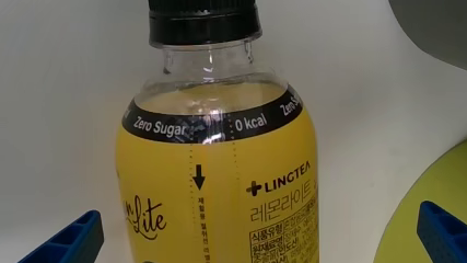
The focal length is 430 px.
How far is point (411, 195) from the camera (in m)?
0.247
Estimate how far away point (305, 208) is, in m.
0.126
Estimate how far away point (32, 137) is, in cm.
13.9
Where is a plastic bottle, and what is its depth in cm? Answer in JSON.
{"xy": [225, 259], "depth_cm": 11.5}
